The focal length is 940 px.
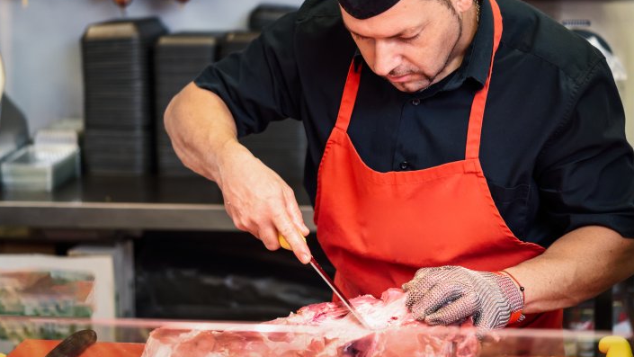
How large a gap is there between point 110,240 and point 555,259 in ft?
6.72

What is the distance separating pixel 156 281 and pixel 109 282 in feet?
0.71

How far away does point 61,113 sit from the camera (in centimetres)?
419

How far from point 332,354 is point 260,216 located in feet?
1.40

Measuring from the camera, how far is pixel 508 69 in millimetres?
2017

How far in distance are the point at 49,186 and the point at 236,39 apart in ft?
2.97

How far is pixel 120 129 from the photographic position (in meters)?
3.74

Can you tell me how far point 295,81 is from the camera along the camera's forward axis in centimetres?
230

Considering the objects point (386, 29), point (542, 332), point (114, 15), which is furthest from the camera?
point (114, 15)

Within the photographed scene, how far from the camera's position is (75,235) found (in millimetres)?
3641

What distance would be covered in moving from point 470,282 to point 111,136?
2358mm

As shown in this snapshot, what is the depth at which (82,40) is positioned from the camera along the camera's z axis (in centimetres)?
367

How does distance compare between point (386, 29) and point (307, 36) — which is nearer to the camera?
point (386, 29)

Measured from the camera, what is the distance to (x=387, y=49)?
1.85 m

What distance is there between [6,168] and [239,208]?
190 centimetres

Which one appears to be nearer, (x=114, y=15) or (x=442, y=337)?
(x=442, y=337)

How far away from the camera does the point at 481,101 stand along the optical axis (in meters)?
2.01

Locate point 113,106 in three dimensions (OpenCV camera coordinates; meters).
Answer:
(-0.81, -0.29, 3.70)

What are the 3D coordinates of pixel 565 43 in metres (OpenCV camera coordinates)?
(0.53, -0.29, 2.05)

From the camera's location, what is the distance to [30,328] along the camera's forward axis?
5.17 ft

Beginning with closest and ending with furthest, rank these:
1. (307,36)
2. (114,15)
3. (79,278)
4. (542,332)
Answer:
(542,332) < (307,36) < (79,278) < (114,15)

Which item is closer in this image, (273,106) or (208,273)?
(273,106)

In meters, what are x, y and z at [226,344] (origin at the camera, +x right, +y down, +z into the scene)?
(-0.15, 0.27, 1.53)
